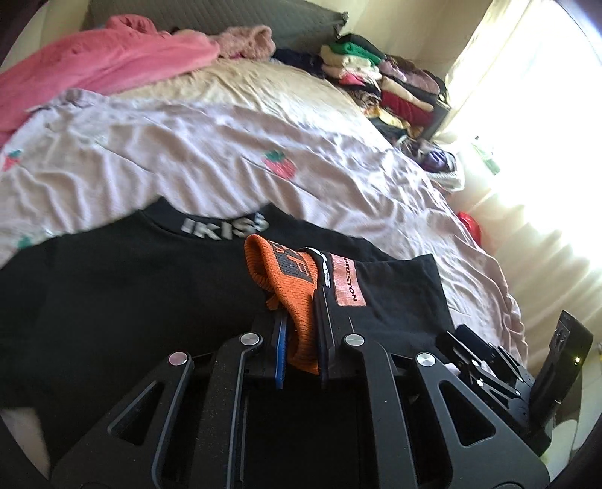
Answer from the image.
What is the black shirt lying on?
A bed with a pale cover

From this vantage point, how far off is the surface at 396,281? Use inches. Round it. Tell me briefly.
From the viewpoint of this photo, the surface at 396,281 is 9 inches away.

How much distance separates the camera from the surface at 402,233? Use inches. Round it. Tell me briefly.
The camera sees the surface at 402,233 at a depth of 14 inches.

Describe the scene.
A black gripper holds an orange and black piece of fabric above a bed with a black shirt spread out on it. The bed has a pale cover with strawberry designs, and a pink blanket lies toward the back. Folded clothes are stacked in the far corner, near a bright curtained window.

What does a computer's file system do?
It organizes how files are stored and found on a storage device.

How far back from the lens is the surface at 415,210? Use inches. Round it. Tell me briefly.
The z-distance from the camera to the surface at 415,210 is 17 inches.

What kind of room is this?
A bedroom

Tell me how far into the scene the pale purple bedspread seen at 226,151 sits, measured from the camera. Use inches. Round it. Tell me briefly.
Looking through the camera, the pale purple bedspread seen at 226,151 is about 13 inches away.

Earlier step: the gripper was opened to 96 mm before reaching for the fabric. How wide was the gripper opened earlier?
The gripper was opened to 96 mm.

